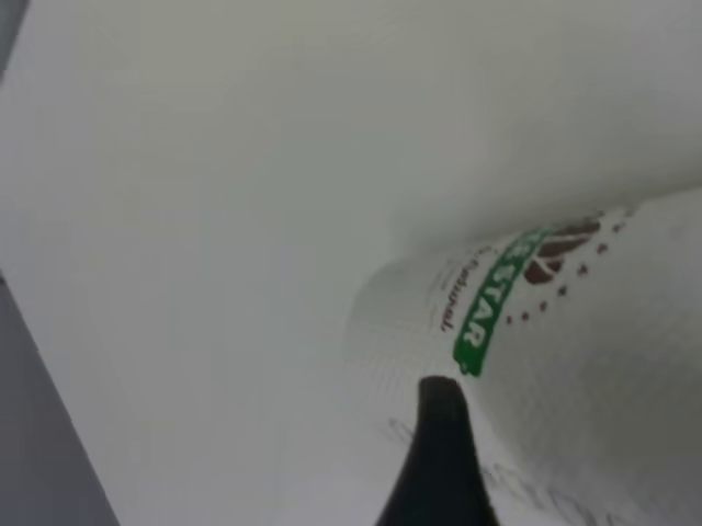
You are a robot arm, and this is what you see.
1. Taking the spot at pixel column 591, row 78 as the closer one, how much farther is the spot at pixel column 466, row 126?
Around 1.2 inches
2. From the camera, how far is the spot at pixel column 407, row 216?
Around 10.3 inches
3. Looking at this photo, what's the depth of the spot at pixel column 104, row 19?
Around 13.8 inches
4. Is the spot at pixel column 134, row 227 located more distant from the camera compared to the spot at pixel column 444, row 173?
Yes
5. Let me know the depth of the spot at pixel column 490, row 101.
Around 8.9 inches
